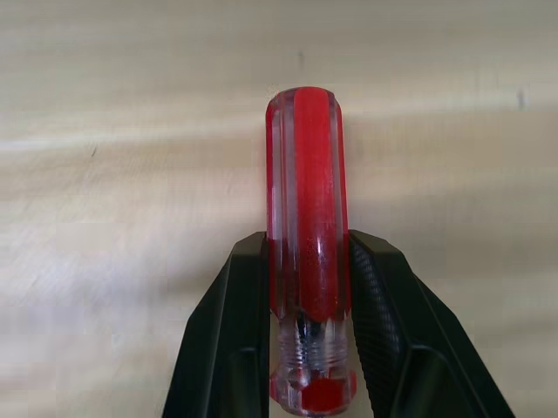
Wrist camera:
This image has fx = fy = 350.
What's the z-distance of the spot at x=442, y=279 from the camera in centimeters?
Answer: 10.6 centimeters.
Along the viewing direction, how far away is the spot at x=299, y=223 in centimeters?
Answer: 8.7 centimeters.
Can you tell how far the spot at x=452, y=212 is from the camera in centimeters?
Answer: 11.1 centimeters.
